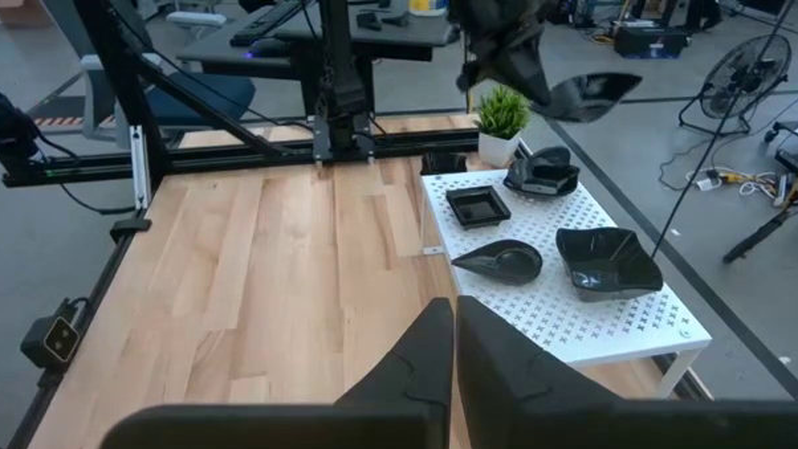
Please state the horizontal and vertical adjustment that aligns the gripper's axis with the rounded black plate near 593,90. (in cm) 18 centimetres to the right, 5 centimetres up
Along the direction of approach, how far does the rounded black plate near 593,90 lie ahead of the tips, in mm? roughly 399 millimetres
